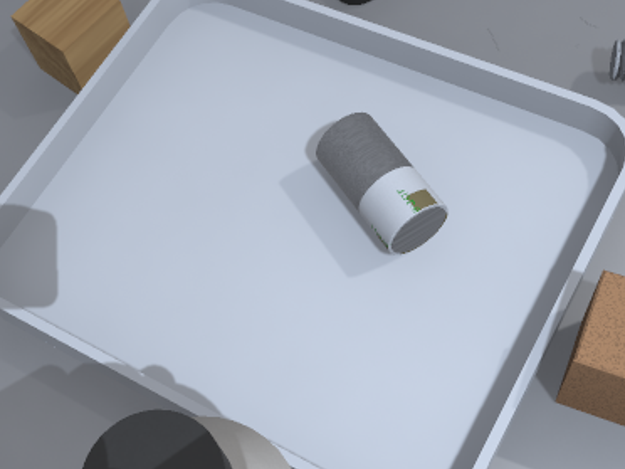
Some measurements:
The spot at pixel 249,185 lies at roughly 35.8 cm from the camera.
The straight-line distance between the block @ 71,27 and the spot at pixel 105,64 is 2.0 cm.
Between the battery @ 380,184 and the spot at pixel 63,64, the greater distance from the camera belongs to the spot at pixel 63,64.
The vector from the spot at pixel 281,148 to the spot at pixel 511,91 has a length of 9.3 cm.
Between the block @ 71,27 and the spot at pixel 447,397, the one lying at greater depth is the block @ 71,27.
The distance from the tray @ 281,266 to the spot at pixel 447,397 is 8.0 cm.
